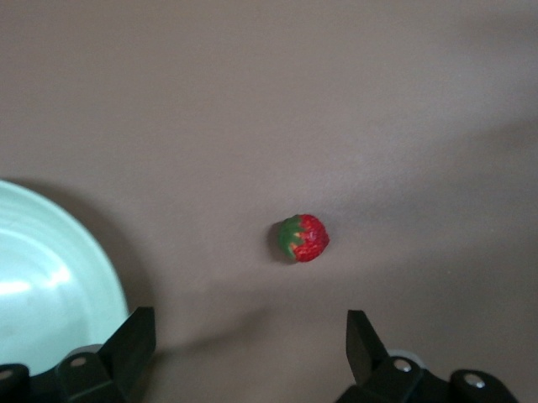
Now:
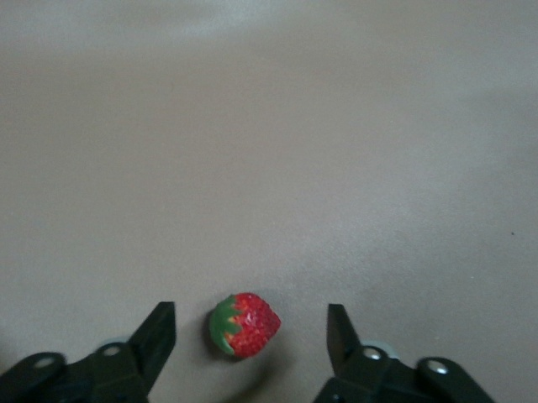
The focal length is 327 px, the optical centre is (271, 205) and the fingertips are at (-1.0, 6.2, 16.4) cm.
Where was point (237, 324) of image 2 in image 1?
[301, 238]
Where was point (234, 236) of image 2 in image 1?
[300, 165]
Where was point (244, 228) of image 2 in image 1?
[309, 160]
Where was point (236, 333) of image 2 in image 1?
[299, 245]
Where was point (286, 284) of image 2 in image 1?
[337, 211]
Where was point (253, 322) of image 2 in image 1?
[313, 239]
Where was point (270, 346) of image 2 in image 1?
[321, 256]
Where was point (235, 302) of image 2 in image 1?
[301, 222]
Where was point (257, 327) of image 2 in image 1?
[316, 243]
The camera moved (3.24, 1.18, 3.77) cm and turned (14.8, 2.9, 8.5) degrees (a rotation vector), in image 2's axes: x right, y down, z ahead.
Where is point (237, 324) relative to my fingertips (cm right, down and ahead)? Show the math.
Match in image 1: (301, 238)
Lens distortion: small
Corrected for the turn = (301, 238) rotated by (-14.8, -2.9, -8.5) degrees = (297, 323)
Shift in x = 297 - 237 = 60 px
Pixels from centre = 297 - 271 = 26 px
Depth = (focal length * move right - pixels from centre * move ahead) / shift = (327 * 3.24 - 26 * 3.77) / 60 = (1059.48 - 98.02) / 60 = 961.46 / 60 = 16.0 cm
Right of the camera = (x - centre x) * depth / focal length = (237 - 271) * 16.0 / 327 = -1.7 cm
Down from the camera = (y - centre y) * depth / focal length = (324 - 205) * 16.0 / 327 = 5.8 cm
Offset = (right, down, depth) - fingertips = (-1.7, 5.8, 16.0) - (-1.0, 6.2, 16.4) = (-0.7, -0.4, -0.4) cm
Is that point where the fingertips would close? yes
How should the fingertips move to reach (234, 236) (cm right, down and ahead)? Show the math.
Match in image 1: (300, 165)
Lens distortion: small
Corrected for the turn = (300, 165) rotated by (-14.8, -2.9, -8.5) degrees = (283, 247)
Shift in x = 283 - 234 = 49 px
Pixels from centre = 283 - 271 = 12 px
Depth = (focal length * move right - pixels from centre * move ahead) / shift = (327 * 3.24 - 12 * 3.77) / 49 = (1059.48 - 45.24) / 49 = 1014.24 / 49 = 20.7 cm
Right of the camera = (x - centre x) * depth / focal length = (234 - 271) * 20.7 / 327 = -2.3 cm
Down from the camera = (y - centre y) * depth / focal length = (236 - 205) * 20.7 / 327 = 2.0 cm
Offset = (right, down, depth) - fingertips = (-2.3, 2.0, 20.7) - (-1.0, 6.2, 16.4) = (-1.3, -4.2, 4.3) cm
Is that point where the fingertips would close? no
